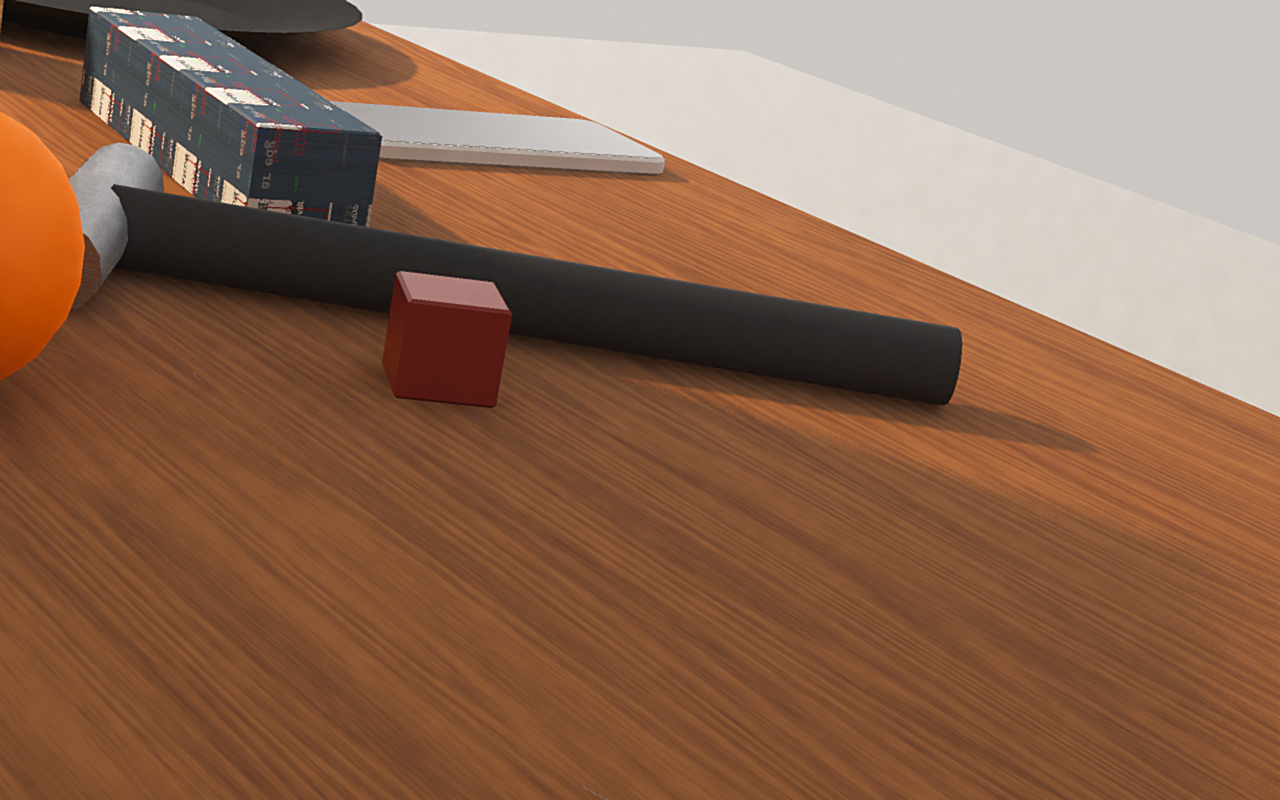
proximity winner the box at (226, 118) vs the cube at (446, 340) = The cube
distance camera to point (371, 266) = 0.67 metres
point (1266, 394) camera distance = 4.06 metres
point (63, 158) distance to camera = 0.80 metres
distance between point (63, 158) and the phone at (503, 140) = 0.20 metres
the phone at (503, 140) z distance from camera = 0.94 metres
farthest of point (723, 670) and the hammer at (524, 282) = The hammer at (524, 282)
